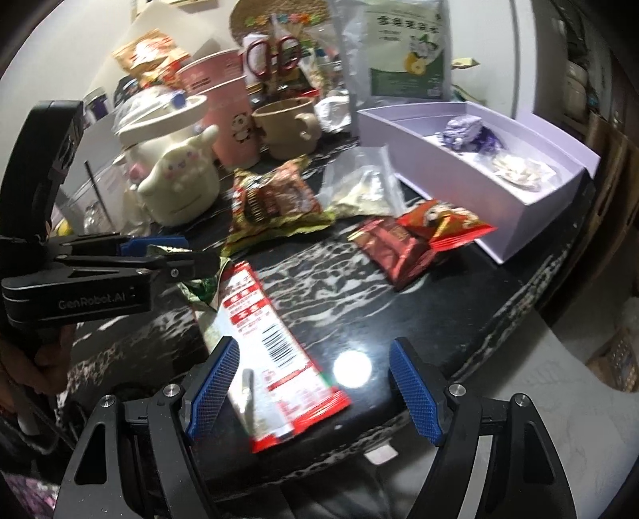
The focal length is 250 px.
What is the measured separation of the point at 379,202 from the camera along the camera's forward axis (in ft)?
0.634

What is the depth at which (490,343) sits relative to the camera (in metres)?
0.124

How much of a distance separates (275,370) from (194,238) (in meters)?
0.178

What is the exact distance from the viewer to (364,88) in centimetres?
26.8

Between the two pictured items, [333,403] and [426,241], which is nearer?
[333,403]

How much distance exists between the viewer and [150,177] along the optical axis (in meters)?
0.178

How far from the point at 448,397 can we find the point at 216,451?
0.426 feet

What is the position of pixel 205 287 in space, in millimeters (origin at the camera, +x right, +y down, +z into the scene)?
(-78, 11, 163)

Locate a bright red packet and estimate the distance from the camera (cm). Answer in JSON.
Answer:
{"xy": [443, 228], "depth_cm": 14.4}

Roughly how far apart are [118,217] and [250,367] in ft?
0.976

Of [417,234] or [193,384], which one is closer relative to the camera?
[193,384]

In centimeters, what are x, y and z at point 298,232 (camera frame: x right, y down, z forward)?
(-1.3, -3.3, 19.9)

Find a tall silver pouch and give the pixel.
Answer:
(403,52)

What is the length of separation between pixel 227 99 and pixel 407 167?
22.8 centimetres

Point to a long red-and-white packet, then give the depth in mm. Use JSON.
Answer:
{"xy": [276, 355], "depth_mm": 135}

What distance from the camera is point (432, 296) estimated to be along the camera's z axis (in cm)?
15.1

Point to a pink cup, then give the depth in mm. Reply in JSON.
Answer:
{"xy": [224, 108], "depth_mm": 241}

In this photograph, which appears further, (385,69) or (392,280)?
(385,69)

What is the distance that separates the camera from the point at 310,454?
106 mm

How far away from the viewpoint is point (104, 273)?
3.09 inches

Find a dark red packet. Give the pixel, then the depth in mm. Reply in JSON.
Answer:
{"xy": [395, 248], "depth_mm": 167}

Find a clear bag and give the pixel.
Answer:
(364, 184)

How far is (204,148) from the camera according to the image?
0.207 m
